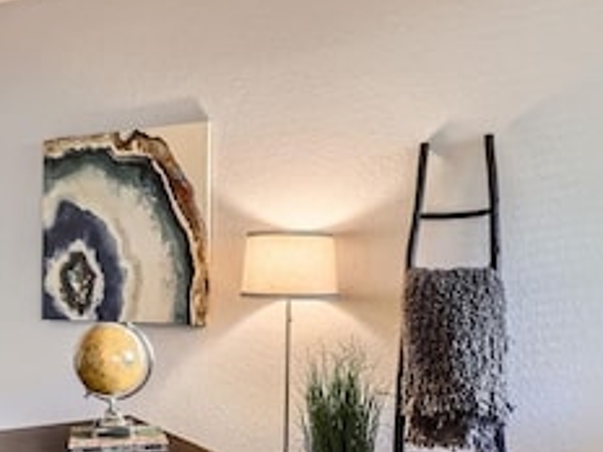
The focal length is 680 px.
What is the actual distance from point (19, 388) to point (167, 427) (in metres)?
0.84

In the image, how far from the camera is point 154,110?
10.0 feet

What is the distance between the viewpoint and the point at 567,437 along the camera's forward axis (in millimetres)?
2431

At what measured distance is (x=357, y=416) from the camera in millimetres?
2427

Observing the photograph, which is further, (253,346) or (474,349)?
(253,346)

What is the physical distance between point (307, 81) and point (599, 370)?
150 cm

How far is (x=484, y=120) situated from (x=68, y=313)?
196 centimetres

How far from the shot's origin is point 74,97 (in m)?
3.20

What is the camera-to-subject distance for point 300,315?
2.78 metres

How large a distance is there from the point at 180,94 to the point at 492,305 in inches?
62.5

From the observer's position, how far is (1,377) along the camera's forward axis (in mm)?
3157

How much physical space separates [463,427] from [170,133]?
1.69 m

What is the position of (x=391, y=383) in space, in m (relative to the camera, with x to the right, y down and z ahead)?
(0.32, 0.61, 2.64)

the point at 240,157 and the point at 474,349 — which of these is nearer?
the point at 474,349

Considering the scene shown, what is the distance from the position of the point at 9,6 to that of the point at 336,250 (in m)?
2.11

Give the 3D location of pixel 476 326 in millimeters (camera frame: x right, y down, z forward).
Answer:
(540, 336, 2297)

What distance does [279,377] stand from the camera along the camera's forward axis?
278 centimetres

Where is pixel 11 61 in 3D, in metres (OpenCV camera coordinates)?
(-1.48, -0.83, 3.32)

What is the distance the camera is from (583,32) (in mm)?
2552

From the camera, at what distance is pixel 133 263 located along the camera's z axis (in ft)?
9.83

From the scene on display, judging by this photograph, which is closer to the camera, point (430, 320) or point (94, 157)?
point (430, 320)
